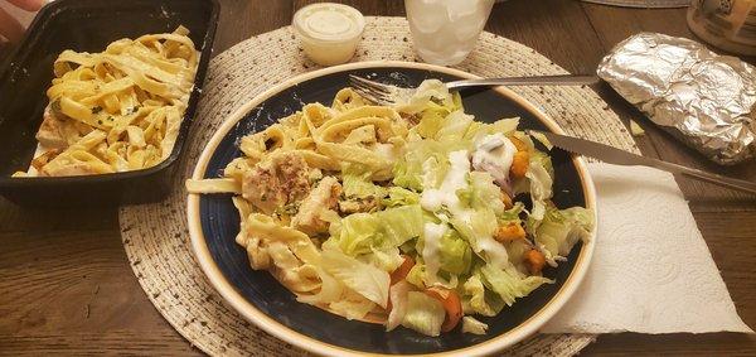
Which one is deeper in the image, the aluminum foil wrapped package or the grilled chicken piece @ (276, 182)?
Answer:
aluminum foil wrapped package
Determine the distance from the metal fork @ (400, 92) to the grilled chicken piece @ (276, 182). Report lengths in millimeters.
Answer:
133
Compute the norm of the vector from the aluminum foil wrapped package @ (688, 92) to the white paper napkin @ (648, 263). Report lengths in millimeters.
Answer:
173
